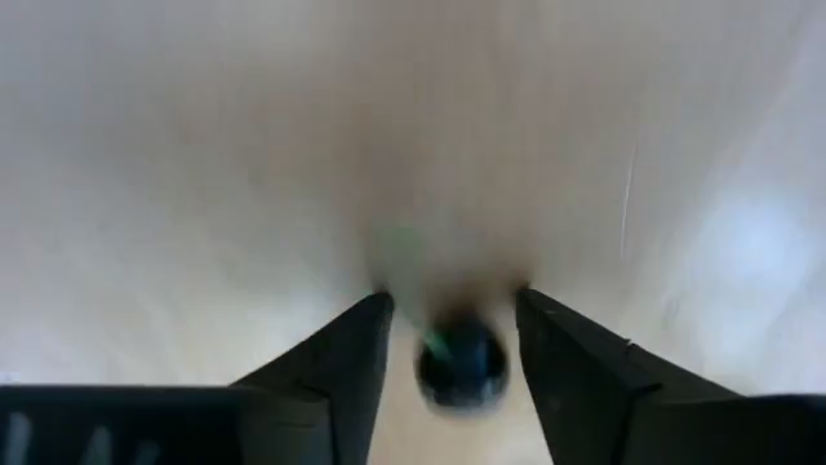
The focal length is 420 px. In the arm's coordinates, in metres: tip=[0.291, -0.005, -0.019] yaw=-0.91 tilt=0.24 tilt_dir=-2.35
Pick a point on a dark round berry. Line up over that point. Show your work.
Dark round berry: at (461, 362)
Where the gripper would land: (453, 298)
Error right in the picture ≈ 0.002 m
Error up in the picture ≈ -0.020 m
Picture right, in the arm's axes = (cos(yaw), sin(yaw)) = (cos(-0.91), sin(-0.91)) = (0.614, -0.790)
Picture up, in the arm's axes = (-sin(yaw), cos(yaw)) = (0.790, 0.614)
Move = error right * picture right + error up * picture up = 0.002 * (0.614, -0.790) + (-0.020) * (0.790, 0.614) = (-0.015, -0.014) m
Target = tip + move = (0.291, -0.005) + (-0.015, -0.014) = (0.276, -0.019) m
Length of the move = sqrt((-0.015)^2 + (-0.014)^2) = 0.021 m
Lined up before the move (within 0.02 m)? 0.021 >= 0.02, so no
